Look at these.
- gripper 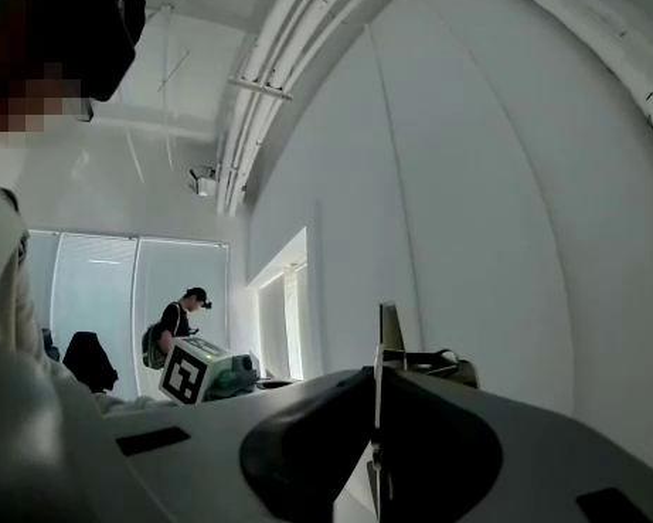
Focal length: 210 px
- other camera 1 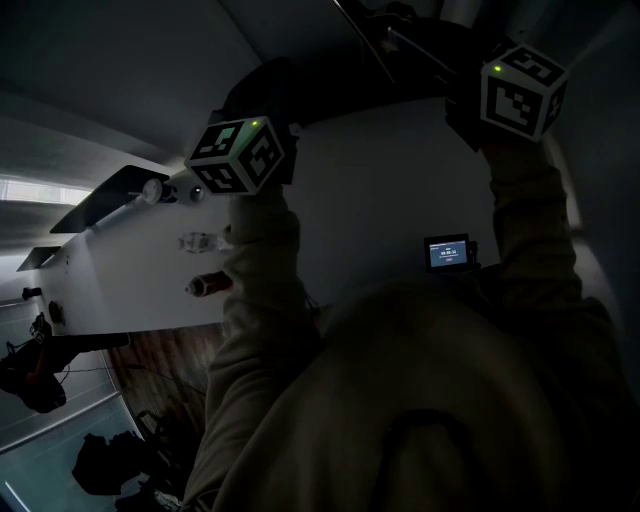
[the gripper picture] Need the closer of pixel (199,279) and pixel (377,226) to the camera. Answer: Pixel (377,226).
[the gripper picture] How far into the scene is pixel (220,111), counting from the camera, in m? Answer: Approx. 2.45 metres.
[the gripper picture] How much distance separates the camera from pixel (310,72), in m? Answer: Approx. 1.49 metres.
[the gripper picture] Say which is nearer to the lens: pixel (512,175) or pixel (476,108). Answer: Pixel (512,175).
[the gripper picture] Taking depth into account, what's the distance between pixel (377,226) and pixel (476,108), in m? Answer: Approx. 0.42 metres.
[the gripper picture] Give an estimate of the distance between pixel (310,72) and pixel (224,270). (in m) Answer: Approx. 2.50 metres.
